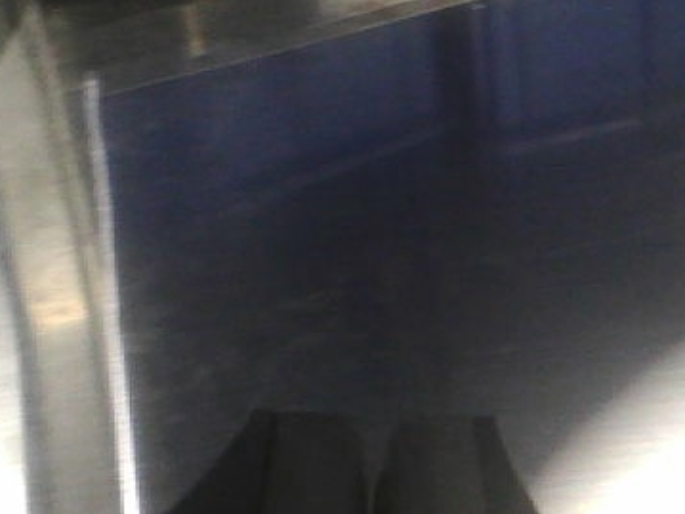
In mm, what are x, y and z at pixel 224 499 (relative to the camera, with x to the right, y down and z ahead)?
(-12, 24, 93)

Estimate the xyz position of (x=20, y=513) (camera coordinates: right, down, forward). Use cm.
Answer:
(-8.1, 6.4, 23.9)

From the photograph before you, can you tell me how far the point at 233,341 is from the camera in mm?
295

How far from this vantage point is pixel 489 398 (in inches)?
10.33

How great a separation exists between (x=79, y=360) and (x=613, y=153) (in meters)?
0.209

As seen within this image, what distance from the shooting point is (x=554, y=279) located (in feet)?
0.988

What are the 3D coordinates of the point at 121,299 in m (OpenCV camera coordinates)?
(-0.073, 0.014, 0.313)

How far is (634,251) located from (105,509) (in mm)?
182

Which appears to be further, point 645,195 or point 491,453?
point 645,195

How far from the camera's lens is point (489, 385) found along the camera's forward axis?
268 mm

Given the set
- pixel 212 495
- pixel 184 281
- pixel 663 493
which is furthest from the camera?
pixel 184 281

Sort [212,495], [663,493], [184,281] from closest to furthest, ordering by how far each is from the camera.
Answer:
[212,495] < [663,493] < [184,281]

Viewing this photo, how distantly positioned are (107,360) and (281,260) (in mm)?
70

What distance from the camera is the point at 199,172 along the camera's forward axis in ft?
1.150

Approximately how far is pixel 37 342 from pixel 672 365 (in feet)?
0.591

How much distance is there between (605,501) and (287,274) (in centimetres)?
13.4

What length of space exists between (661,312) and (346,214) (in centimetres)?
11.1

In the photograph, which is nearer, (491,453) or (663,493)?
(491,453)

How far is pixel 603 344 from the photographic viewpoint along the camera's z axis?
0.894 feet

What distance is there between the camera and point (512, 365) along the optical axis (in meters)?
0.273

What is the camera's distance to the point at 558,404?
0.830ft

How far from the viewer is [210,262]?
32.9 cm

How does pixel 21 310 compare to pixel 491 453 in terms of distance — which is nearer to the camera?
pixel 491 453
